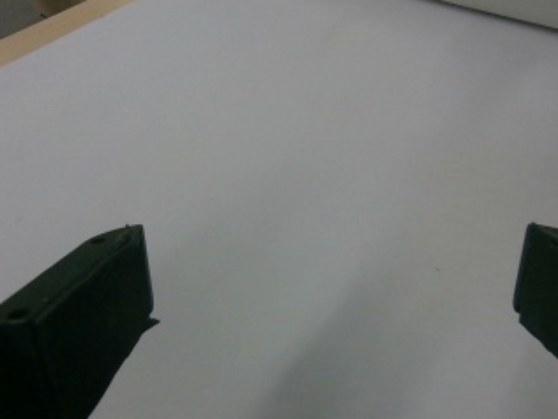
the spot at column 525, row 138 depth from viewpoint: 22.4 centimetres.
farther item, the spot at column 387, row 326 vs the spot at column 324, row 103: The spot at column 324, row 103.
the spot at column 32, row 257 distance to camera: 20.4 centimetres.
